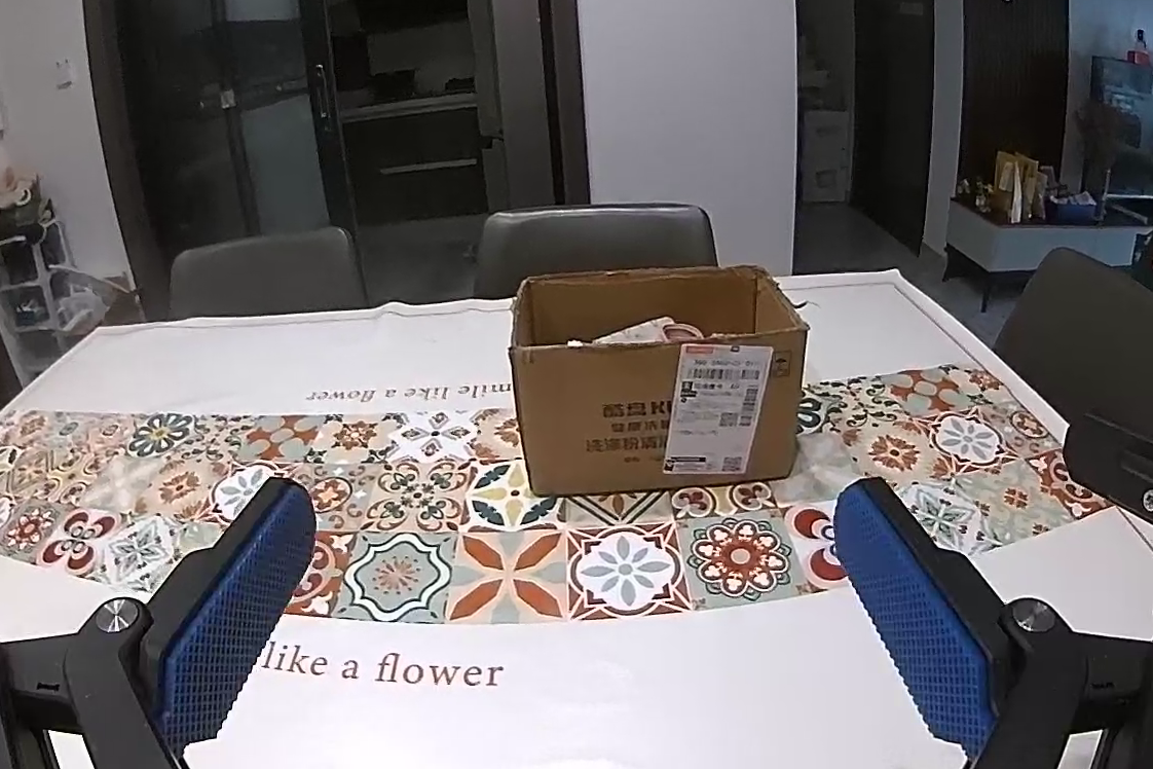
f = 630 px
From where the picture was taken, the white tablecloth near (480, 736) is about 325 mm away.
A straight line from the white tablecloth to the open cardboard box near (655, 387) would be 287 mm long.
The width of the open cardboard box is 231 mm.
In this image, the depth of the open cardboard box is roughly 485 mm.
